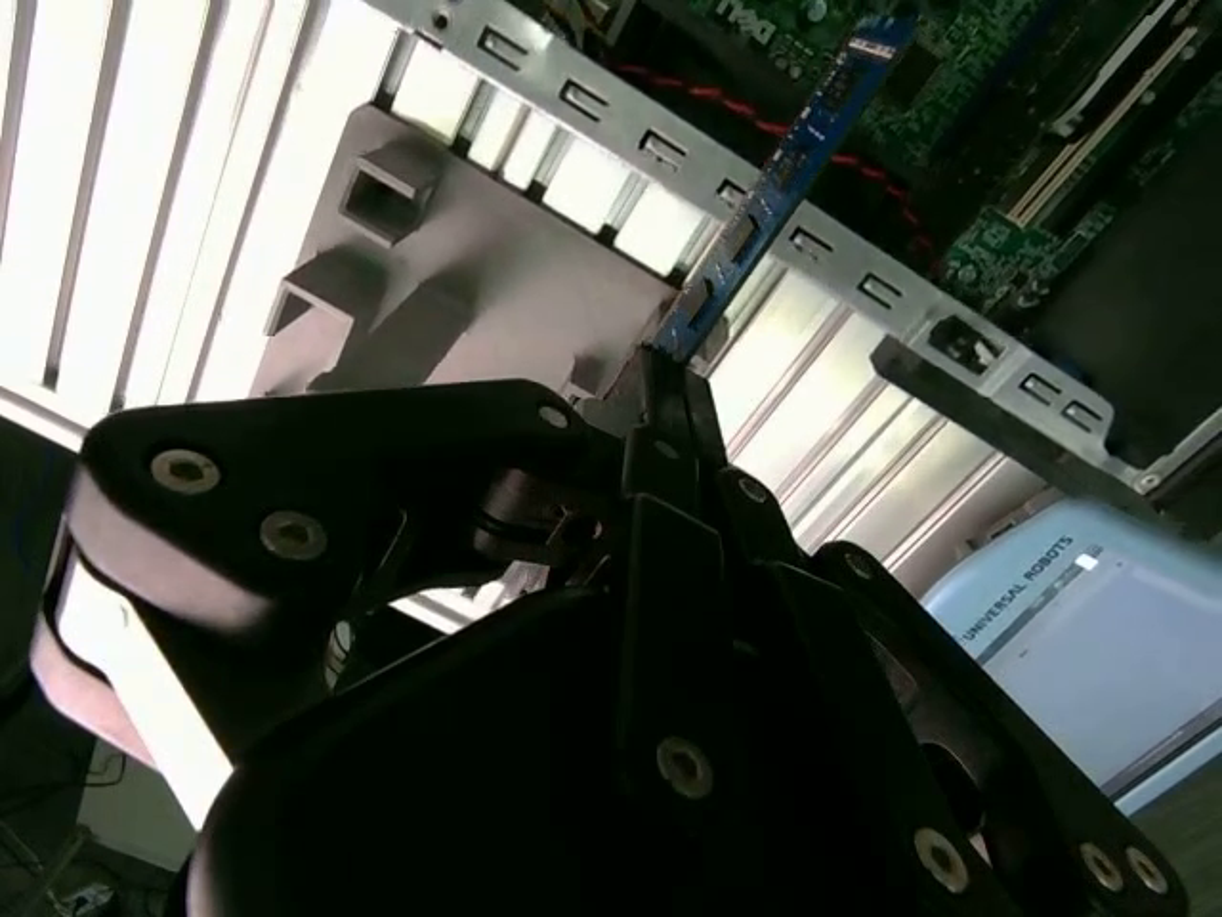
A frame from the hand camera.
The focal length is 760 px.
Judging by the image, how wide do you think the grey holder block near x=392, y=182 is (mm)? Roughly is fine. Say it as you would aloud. thirty-eight millimetres
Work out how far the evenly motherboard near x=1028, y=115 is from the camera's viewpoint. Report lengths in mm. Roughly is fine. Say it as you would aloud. two hundred sixty millimetres
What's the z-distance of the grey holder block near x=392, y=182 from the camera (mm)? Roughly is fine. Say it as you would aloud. three hundred twenty millimetres
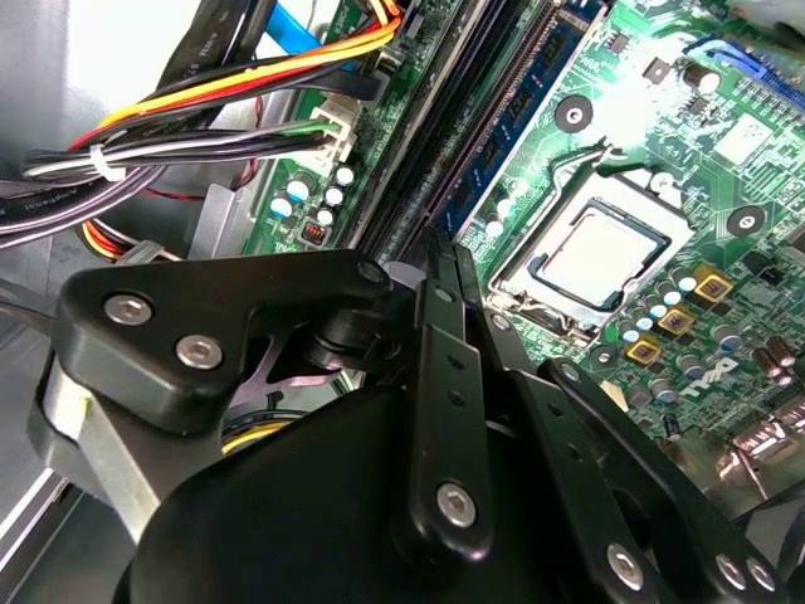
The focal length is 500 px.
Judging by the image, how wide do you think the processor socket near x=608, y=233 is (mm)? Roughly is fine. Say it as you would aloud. sixty-six millimetres
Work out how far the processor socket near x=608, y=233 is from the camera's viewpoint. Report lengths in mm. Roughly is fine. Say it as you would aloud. one hundred seventy-seven millimetres
